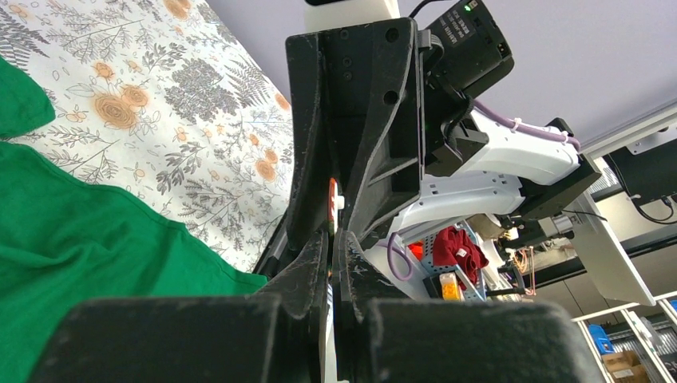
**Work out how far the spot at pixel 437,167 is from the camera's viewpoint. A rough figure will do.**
320 mm.

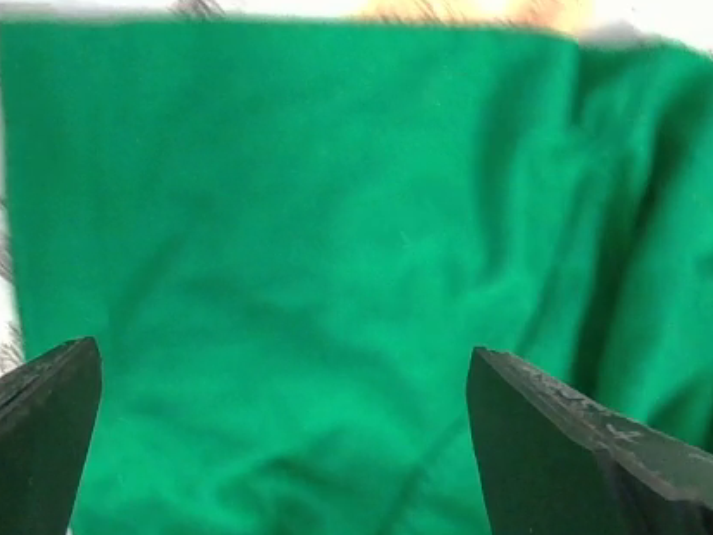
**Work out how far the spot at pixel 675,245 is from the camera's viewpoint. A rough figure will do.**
217 mm.

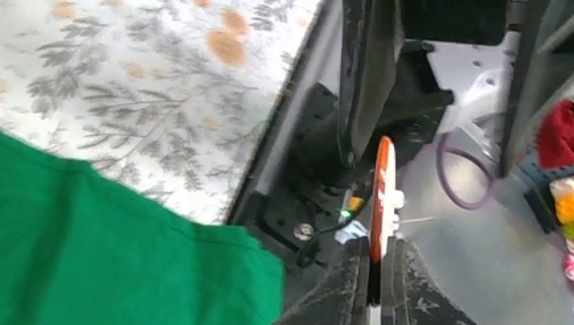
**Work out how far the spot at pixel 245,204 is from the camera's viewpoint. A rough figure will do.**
464 mm.

